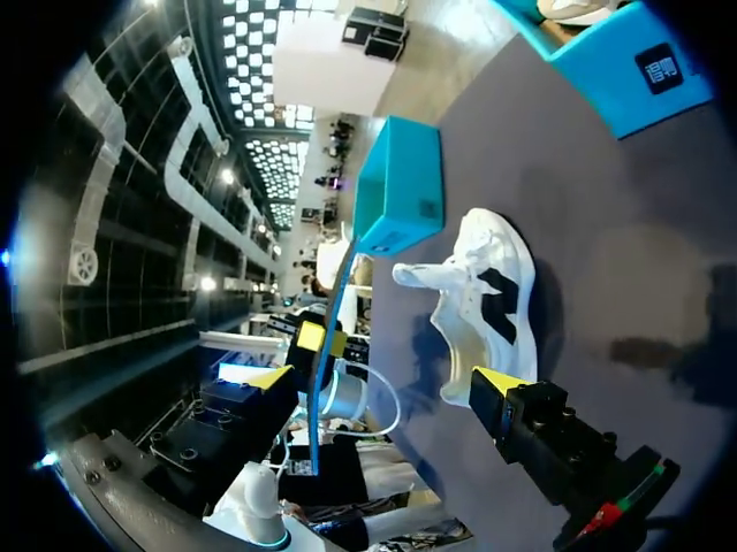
Report the depth difference of point column 263, row 219 with respect to point column 306, row 109. Tell me briefly.
By about 2.25 meters.
What's the distance to point column 425, row 419 from the camera position? Tell me briefly.
Around 0.52 meters.
What's the camera's distance to point column 321, row 202? Tell me briefly.
Maybe 7.02 meters.
